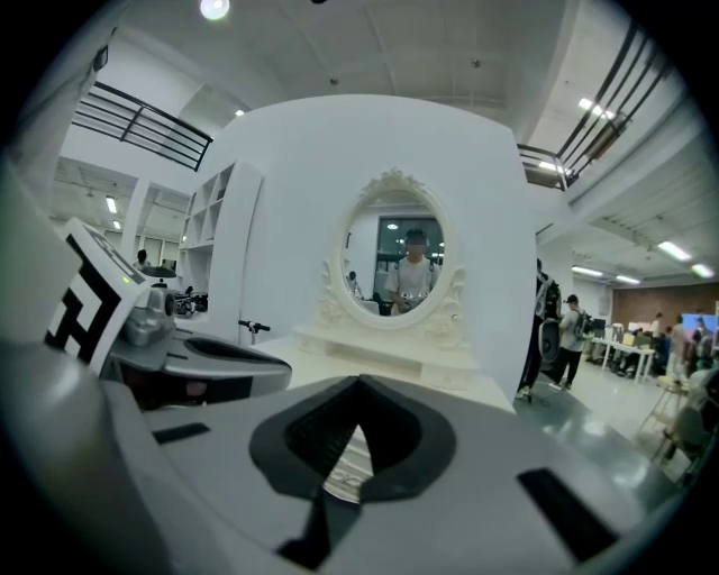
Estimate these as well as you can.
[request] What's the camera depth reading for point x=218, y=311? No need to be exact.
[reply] 91 cm from the camera.
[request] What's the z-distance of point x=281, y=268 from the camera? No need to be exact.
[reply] I'd say 94 cm.
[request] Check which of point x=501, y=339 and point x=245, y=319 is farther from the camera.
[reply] Point x=245, y=319, I'd say.
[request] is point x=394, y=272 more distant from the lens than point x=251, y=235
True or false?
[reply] false
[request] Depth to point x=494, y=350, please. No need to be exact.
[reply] Its depth is about 55 cm.
